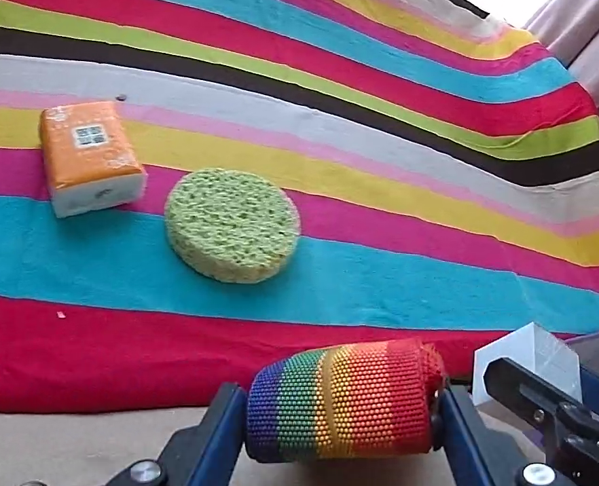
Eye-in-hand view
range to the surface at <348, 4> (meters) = 0.541
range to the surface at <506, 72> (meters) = 0.595
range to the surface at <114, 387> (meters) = 0.160
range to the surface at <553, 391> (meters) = 0.131
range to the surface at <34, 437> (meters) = 0.131
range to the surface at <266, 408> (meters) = 0.115
